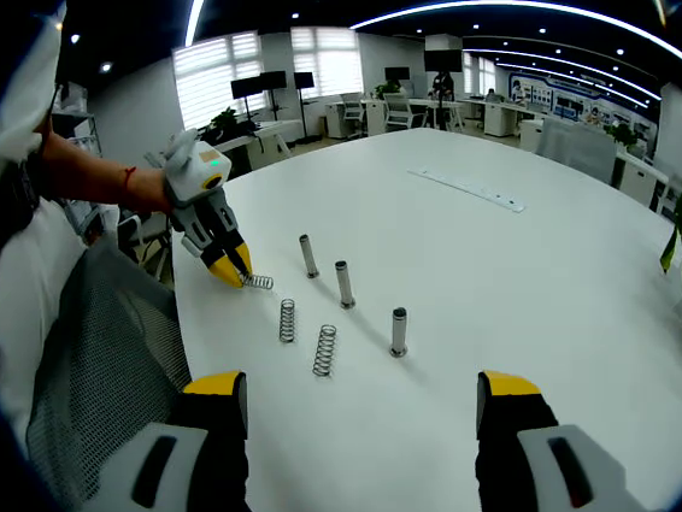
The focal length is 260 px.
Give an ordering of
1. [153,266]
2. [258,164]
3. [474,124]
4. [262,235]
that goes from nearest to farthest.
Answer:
1. [262,235]
2. [153,266]
3. [258,164]
4. [474,124]

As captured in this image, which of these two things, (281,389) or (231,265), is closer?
(281,389)

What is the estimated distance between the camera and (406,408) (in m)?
0.181

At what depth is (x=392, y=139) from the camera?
0.970 meters

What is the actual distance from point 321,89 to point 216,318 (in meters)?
5.251

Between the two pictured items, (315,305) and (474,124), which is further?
(474,124)

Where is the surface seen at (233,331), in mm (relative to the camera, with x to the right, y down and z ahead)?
(-129, 89, 274)

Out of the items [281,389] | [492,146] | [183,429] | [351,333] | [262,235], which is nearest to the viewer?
[183,429]

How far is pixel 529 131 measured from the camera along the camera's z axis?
1856 mm

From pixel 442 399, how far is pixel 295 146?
499.7cm

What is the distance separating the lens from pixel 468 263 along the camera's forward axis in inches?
12.31

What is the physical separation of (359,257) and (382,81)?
6.027 m

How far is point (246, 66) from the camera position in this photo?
3.366 meters

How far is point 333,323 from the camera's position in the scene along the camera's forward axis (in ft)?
0.884

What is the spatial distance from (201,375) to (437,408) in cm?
24.0

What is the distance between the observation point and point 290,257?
37.9cm

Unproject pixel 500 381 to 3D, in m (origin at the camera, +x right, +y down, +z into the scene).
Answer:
(0.069, 0.056, 0.086)

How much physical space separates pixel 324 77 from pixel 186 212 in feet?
17.290

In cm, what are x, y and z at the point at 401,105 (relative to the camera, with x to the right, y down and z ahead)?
(84.9, -222.0, 318.7)

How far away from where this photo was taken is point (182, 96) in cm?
304.3

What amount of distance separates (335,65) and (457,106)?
263.1 centimetres

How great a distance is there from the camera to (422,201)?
0.470m

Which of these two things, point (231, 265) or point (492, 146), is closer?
point (231, 265)
